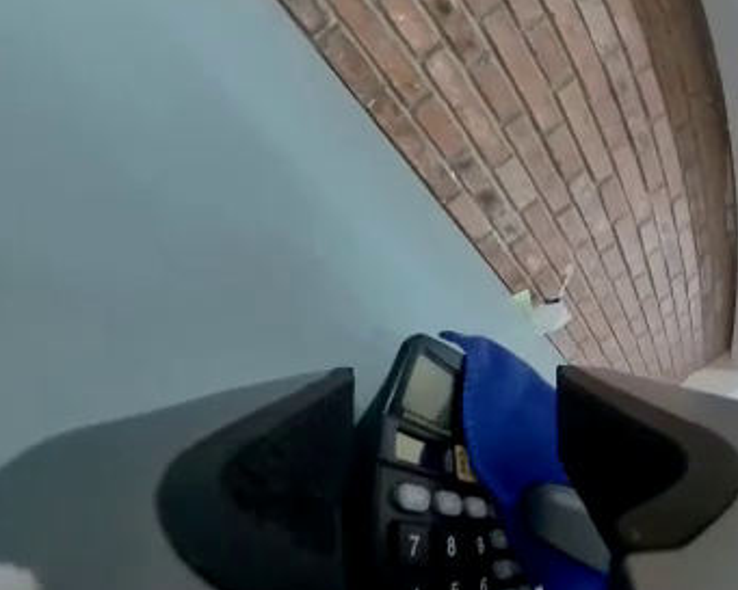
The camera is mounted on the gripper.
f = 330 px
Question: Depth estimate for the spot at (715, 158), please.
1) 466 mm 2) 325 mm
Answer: 1

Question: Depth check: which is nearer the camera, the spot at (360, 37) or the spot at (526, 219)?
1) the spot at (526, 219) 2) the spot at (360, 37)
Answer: 2

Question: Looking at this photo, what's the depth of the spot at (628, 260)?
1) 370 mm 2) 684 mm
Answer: 2

